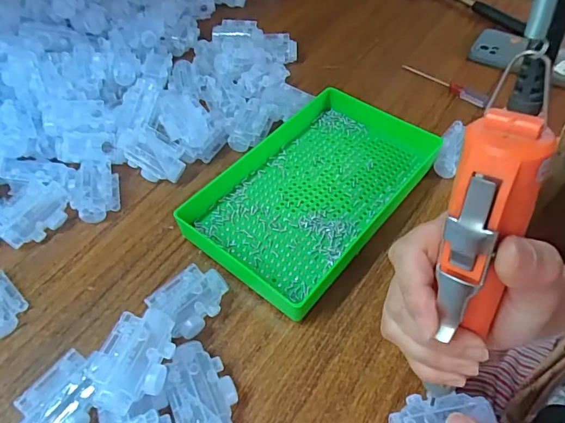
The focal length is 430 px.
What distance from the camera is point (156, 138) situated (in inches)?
17.62

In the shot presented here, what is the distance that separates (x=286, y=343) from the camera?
35.7 centimetres

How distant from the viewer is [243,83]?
1.725 ft

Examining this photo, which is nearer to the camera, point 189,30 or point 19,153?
point 19,153

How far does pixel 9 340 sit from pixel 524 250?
38.1 centimetres

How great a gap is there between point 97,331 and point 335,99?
1.133ft

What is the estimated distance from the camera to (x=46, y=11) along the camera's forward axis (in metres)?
0.542

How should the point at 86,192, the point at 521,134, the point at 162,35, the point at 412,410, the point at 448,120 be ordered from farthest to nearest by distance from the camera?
the point at 162,35, the point at 448,120, the point at 86,192, the point at 412,410, the point at 521,134

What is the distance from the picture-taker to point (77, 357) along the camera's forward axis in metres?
0.322

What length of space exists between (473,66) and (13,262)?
0.590m

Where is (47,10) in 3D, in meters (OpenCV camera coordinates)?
(-0.293, -0.252, 0.542)

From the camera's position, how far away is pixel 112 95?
20.84 inches

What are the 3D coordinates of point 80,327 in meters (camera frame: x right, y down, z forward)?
(-0.170, 0.098, 0.365)

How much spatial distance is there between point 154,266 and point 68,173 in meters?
0.141

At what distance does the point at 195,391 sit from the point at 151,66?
1.265ft

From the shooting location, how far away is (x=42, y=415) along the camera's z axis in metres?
0.301

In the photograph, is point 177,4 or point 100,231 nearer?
point 100,231

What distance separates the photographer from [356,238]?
0.402 metres

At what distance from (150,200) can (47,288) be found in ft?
0.410

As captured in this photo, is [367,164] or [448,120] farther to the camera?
[448,120]

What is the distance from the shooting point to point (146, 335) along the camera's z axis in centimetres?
30.6

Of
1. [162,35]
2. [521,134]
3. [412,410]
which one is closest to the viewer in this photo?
[521,134]

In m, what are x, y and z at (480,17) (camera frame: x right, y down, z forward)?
(0.295, -0.288, 0.645)
